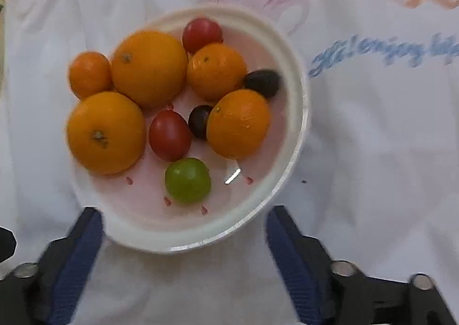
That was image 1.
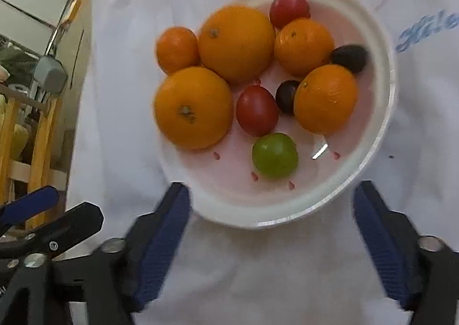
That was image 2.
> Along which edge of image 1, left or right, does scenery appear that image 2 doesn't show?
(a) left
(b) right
(b) right
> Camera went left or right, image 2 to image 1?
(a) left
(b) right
(b) right
